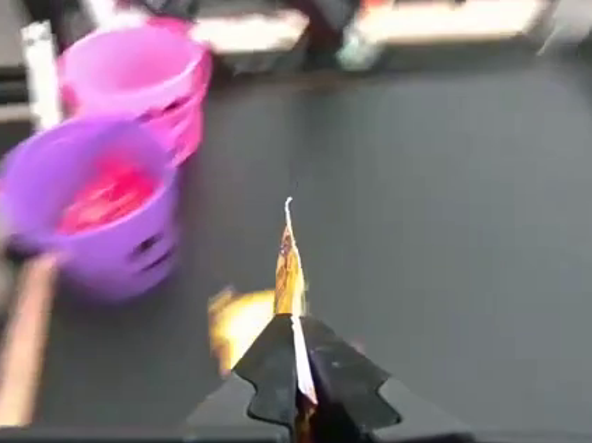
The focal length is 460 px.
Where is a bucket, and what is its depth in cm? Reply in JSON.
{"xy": [118, 256], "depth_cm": 36.4}
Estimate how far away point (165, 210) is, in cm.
38.4
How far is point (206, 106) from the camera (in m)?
0.610
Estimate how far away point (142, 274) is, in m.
0.404
